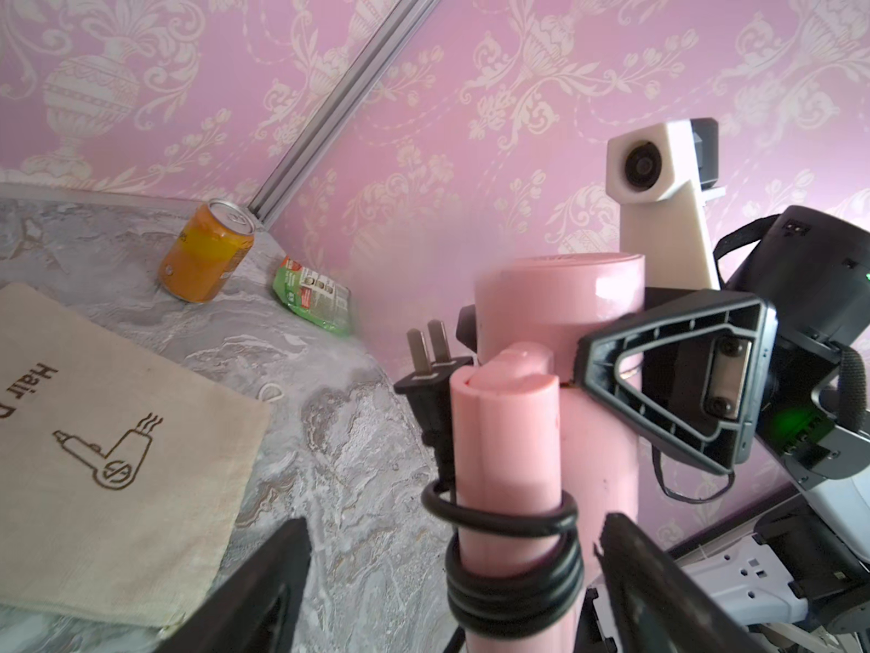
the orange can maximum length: 125 mm
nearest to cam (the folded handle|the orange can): The folded handle
